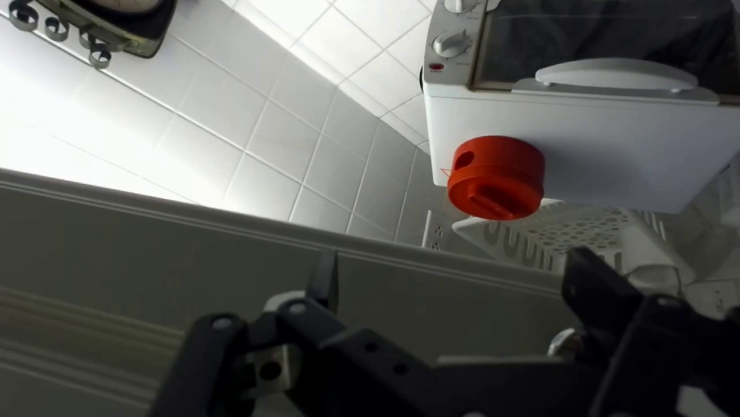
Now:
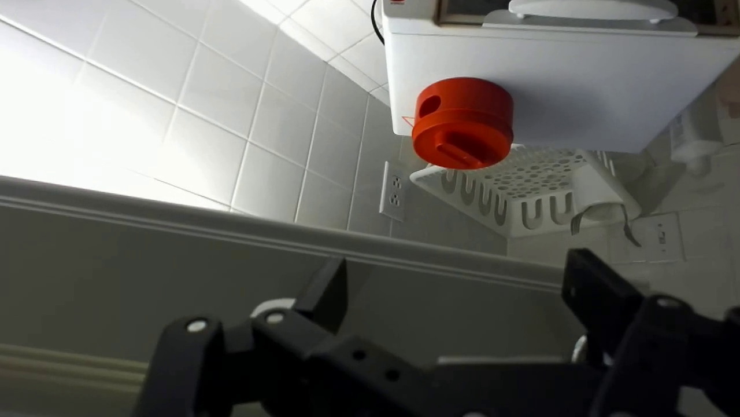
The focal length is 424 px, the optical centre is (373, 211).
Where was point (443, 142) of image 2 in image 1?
[475, 193]
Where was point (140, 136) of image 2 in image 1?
[212, 176]
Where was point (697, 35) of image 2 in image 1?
[719, 104]
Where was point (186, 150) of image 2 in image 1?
[248, 190]
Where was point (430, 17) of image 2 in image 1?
[464, 83]
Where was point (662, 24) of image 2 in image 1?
[683, 93]
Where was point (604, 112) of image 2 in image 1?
[635, 172]
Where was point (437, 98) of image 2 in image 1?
[471, 154]
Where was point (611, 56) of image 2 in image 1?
[636, 121]
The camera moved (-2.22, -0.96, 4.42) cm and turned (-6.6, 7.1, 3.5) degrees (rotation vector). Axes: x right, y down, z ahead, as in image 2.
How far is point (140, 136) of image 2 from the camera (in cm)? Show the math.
Same point in image 1: (212, 176)
Lens distortion: small
Corrected for the turn = (212, 176) rotated by (6.6, -7.1, -3.5) degrees = (142, 135)
Disparity in x = 142 - 140 = 2 px, too small to triangulate
Depth ≈ 55.4 cm
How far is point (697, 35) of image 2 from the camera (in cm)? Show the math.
Same point in image 1: (719, 104)
Lens distortion: small
Corrected for the turn = (719, 104) rotated by (6.6, -7.1, -3.5) degrees = (642, 43)
Disparity in x = 642 - 697 = -55 px
Pixels from centre = 642 - 373 = 269 px
Depth = (focal length * move right - pixels from centre * move ahead) / disparity = (424 * (-2.22) - 269 * 4.42) / (-55) = (-941.28 - 1188.98) / (-55) = -2130.26 / (-55) = 38.7 cm
